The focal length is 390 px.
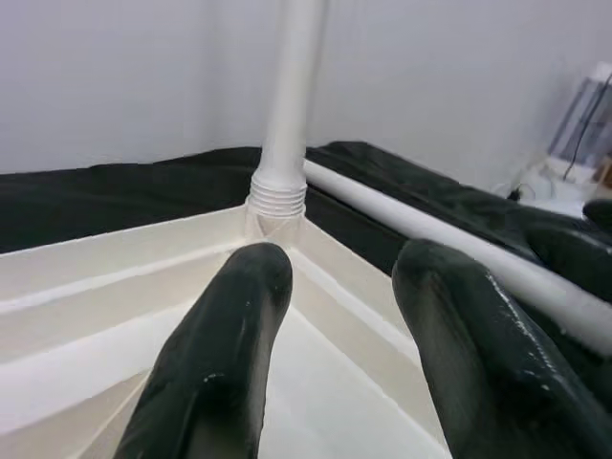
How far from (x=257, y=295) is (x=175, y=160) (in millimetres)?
508

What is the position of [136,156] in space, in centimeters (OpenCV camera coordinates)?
(-22.5, -9.3, 50.4)

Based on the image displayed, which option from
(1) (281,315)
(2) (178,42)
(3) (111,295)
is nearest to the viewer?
(1) (281,315)

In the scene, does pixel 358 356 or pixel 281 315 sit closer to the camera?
pixel 281 315

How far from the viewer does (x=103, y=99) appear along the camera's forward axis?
0.45 metres

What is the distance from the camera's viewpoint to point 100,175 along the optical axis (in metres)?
0.45

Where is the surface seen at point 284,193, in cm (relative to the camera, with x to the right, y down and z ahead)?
(-2.2, -3.0, 33.8)

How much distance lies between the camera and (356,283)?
0.32 meters

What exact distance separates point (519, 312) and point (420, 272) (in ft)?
0.07

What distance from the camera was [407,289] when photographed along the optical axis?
0.09m

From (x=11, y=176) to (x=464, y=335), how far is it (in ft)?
1.60

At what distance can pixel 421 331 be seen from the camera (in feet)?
0.28

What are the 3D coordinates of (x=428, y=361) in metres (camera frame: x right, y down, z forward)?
(0.025, 0.029, 0.082)

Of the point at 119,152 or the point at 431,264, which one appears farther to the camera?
the point at 119,152

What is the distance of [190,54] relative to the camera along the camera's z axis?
0.50 meters

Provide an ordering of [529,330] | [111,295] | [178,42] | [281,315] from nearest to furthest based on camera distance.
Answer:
[529,330] → [281,315] → [111,295] → [178,42]

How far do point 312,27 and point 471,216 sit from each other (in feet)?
1.23

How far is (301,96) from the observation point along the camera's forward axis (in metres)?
0.30

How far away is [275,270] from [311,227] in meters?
0.27

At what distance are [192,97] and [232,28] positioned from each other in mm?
106

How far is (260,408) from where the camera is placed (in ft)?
0.23

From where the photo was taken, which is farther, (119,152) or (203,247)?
(119,152)

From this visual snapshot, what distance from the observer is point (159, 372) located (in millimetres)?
61
